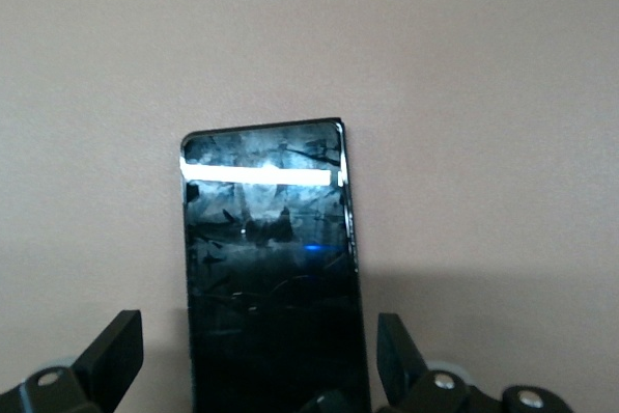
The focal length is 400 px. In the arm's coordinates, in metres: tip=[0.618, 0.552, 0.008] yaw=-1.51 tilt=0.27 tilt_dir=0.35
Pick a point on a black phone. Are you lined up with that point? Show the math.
Black phone: pixel (277, 320)
Spot straight below the gripper: (263, 322)
Offset right in the picture ≈ 0.006 m
Offset up in the picture ≈ 0.001 m
Picture right, in the arm's axes = (cos(yaw), sin(yaw)) = (cos(-1.51), sin(-1.51)) = (0.061, -0.998)
Picture up, in the arm's axes = (-sin(yaw), cos(yaw)) = (0.998, 0.061)
Move = offset right * picture right + offset up * picture up = 0.006 * (0.061, -0.998) + 0.001 * (0.998, 0.061) = (0.001, -0.006) m
Goal = tip + move = (0.618, 0.552) + (0.001, -0.006) = (0.619, 0.546) m
Length of the move = sqrt(0.001^2 + (-0.006)^2) = 0.006 m
Lined up (within 0.02 m)? 0.006 < 0.02, so yes
